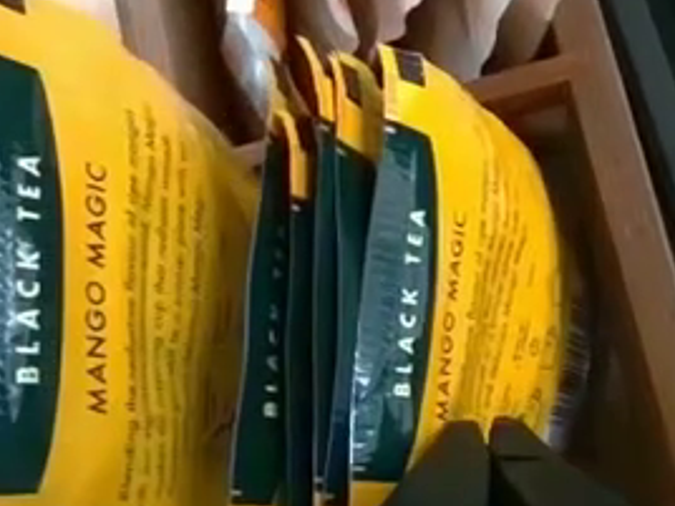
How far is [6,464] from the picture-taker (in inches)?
3.78

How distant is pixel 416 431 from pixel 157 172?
0.047 meters

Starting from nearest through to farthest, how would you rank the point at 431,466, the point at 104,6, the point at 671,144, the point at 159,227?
the point at 431,466 → the point at 159,227 → the point at 671,144 → the point at 104,6

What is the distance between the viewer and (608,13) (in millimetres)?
159

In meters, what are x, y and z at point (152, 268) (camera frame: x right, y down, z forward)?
(-0.023, 0.002, 0.107)

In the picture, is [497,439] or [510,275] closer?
[497,439]

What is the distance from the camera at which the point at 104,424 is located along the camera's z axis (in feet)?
0.339

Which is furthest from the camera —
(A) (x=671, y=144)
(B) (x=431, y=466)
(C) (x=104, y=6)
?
(C) (x=104, y=6)

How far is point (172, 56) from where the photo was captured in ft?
0.496

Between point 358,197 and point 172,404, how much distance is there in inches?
1.45

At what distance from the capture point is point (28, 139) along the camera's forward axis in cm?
9.7

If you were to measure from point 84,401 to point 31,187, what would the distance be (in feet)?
0.085

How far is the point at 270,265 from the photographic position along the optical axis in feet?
0.358

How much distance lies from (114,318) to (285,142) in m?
0.031

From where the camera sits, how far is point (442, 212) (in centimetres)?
10.8

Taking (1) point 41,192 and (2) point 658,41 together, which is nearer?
(1) point 41,192

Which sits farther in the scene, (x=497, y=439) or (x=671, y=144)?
(x=671, y=144)

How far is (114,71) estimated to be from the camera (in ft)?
0.348

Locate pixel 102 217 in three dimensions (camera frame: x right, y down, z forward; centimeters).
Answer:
(-2.8, -0.4, 10.2)

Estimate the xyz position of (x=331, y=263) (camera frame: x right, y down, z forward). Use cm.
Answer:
(-0.1, 0.1, 10.5)

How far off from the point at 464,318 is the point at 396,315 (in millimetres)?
11

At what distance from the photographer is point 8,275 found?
0.313 feet
